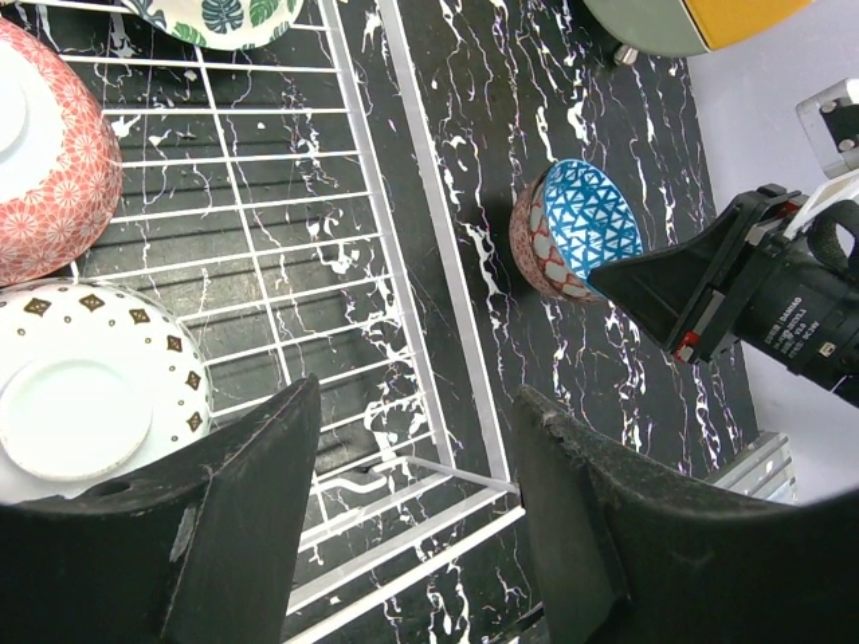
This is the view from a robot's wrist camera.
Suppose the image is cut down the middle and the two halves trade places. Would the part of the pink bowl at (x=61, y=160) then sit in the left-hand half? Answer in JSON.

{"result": "no"}

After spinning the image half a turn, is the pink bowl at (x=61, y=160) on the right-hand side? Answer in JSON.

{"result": "yes"}

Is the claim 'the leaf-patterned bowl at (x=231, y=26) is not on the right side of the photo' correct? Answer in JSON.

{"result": "yes"}

